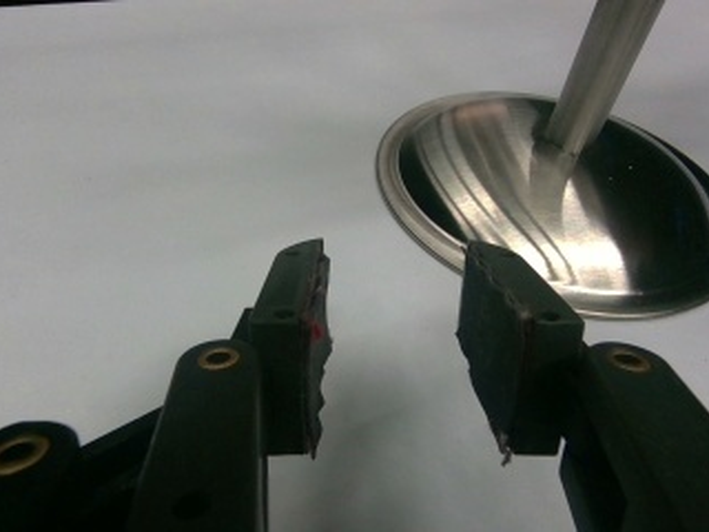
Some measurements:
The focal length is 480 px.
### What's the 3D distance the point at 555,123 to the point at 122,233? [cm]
About 16.8 centimeters.

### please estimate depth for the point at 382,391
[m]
About 0.134 meters.

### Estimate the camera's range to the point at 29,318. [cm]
About 14.3 centimeters.

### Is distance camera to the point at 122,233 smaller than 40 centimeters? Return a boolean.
True

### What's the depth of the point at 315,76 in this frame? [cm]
About 26.0 centimeters.

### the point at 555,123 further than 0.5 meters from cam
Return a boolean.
False

